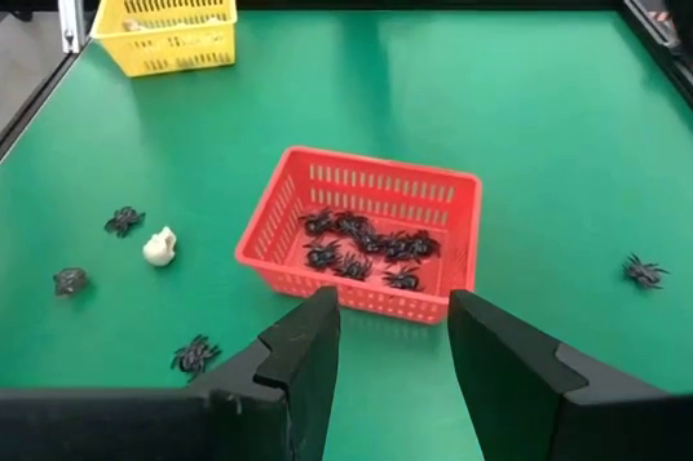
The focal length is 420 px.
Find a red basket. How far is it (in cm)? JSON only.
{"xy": [277, 212], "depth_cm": 31.8}
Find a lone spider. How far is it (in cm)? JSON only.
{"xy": [643, 270], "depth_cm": 33.3}
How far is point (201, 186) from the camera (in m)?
0.392
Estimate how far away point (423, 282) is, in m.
0.326
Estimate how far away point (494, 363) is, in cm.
7.6
